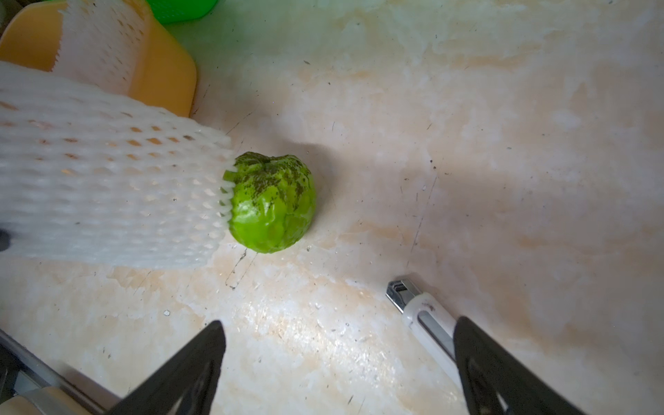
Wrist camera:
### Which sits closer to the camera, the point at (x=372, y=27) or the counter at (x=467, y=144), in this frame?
counter at (x=467, y=144)

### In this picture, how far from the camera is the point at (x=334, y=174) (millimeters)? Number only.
205

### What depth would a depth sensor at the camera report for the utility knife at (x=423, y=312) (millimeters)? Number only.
162

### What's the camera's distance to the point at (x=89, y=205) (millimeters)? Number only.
113

